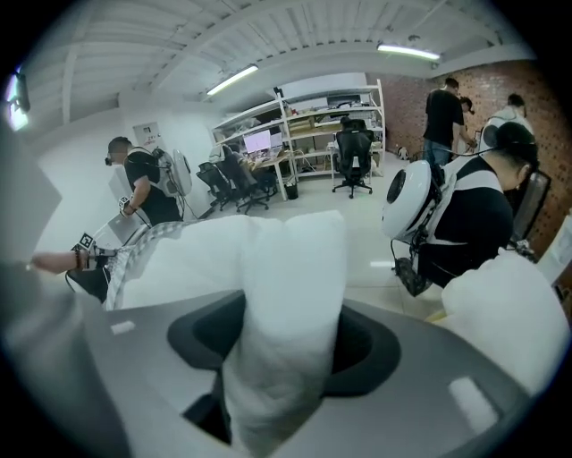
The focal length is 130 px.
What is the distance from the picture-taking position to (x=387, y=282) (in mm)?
806

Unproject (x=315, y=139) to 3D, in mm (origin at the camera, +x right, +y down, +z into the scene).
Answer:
(766, -2336, 3129)

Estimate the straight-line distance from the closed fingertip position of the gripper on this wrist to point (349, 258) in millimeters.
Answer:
1105

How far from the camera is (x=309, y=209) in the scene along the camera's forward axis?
1722 millimetres

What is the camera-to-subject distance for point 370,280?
86.0cm

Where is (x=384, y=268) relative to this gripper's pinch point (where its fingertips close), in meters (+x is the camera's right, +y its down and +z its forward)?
(0.781, 0.271, 0.783)

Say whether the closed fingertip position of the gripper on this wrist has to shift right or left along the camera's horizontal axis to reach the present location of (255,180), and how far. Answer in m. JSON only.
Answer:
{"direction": "left", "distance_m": 0.426}

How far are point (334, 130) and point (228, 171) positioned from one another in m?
1.875

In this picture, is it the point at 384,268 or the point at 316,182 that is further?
the point at 316,182

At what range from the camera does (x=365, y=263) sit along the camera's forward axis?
972 mm

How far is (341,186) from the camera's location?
1.948 metres

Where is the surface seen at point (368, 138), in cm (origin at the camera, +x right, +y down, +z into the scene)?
(102.2, -110.6, 132.3)

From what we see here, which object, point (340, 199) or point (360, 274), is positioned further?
point (340, 199)

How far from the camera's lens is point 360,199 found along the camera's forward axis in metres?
1.629

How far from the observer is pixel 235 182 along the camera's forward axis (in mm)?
1715

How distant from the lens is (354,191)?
1.814 meters

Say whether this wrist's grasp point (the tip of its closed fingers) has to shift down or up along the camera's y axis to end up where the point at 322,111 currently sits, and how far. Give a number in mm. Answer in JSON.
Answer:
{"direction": "up", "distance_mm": 2070}

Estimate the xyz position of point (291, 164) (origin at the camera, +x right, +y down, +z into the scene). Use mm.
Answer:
(110, -1215, 2428)

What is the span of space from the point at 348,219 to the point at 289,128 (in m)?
2.004

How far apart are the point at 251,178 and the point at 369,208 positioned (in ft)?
5.171

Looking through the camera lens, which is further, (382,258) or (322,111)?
(322,111)

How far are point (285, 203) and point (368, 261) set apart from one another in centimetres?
138.7

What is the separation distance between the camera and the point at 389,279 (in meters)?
0.816

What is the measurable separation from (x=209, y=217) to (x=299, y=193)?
5.607ft

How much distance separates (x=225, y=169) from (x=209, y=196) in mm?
1157
